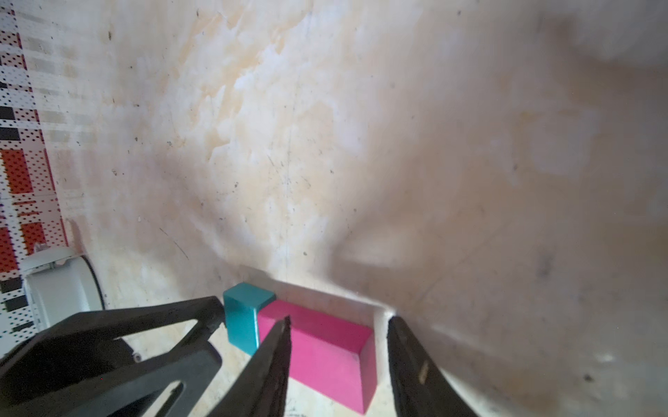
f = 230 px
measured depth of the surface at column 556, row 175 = 6.6 cm
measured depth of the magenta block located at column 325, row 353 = 10.1 cm
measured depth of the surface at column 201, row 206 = 16.3 cm
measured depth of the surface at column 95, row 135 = 25.4 cm
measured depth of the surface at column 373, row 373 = 10.3 cm
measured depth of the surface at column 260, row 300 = 12.9 cm
